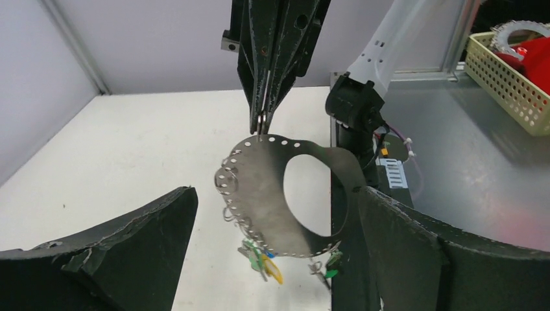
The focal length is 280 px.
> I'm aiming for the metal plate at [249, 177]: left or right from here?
Left
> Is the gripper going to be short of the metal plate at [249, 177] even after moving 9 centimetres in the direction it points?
No
